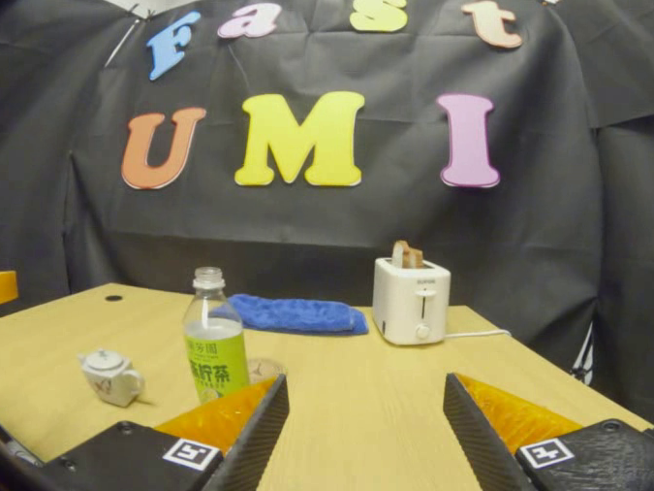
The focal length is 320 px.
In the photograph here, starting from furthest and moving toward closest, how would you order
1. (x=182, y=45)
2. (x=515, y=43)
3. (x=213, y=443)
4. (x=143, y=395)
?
(x=182, y=45)
(x=515, y=43)
(x=143, y=395)
(x=213, y=443)

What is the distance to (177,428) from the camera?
8.7 centimetres

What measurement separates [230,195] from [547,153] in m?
0.904

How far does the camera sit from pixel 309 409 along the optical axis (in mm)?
352

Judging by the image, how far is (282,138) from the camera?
33.01 inches

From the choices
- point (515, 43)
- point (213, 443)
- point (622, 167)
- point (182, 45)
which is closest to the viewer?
point (213, 443)

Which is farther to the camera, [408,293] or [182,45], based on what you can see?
[182,45]

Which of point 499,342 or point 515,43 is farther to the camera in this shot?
point 515,43

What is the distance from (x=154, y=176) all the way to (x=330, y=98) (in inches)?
25.85

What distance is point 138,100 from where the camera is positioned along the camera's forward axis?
38.59 inches

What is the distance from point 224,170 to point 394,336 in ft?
2.314

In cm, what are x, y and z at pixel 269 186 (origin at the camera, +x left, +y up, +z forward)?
(16.2, 18.3, 84.7)

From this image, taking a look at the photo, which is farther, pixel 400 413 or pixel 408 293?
pixel 408 293

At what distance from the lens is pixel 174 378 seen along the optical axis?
391mm

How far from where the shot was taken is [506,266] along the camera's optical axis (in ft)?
2.368

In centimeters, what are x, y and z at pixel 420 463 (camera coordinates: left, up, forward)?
(-8.4, -24.9, 22.9)

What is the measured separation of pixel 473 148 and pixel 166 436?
844 millimetres

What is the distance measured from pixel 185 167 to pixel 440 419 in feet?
3.271

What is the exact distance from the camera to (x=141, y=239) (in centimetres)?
93.5

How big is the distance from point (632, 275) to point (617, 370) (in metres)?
0.281

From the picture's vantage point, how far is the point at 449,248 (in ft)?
2.494

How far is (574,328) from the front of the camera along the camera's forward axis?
60.1 cm

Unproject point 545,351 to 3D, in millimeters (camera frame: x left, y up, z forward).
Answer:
(-575, -332, 643)
